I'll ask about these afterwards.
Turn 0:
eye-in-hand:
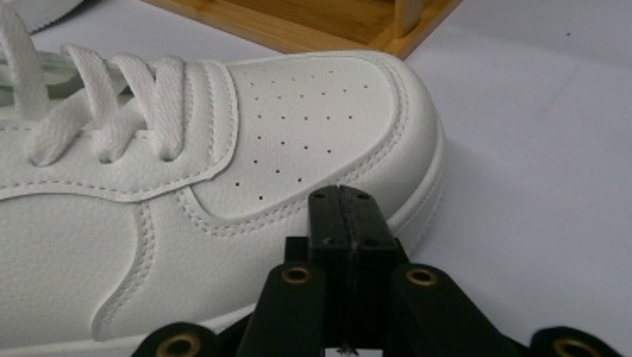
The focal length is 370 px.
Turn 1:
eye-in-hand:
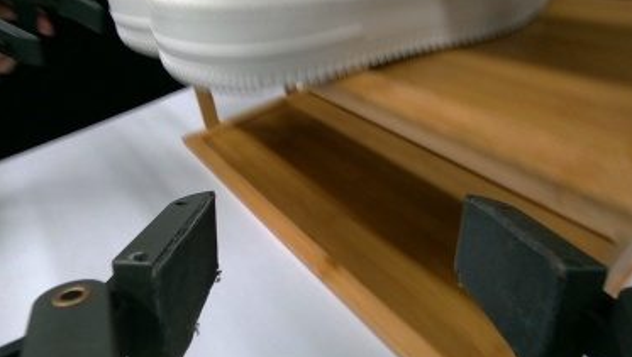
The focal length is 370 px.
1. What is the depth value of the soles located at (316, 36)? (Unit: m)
0.181
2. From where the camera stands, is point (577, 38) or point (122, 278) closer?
point (122, 278)
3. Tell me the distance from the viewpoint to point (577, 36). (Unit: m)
0.204
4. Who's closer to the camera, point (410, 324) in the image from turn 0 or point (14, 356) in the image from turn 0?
point (410, 324) in the image from turn 0
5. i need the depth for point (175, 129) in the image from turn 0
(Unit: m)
0.105
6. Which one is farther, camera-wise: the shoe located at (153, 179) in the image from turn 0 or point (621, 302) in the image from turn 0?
point (621, 302) in the image from turn 0
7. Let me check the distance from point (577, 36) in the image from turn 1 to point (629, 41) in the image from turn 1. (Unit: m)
0.022
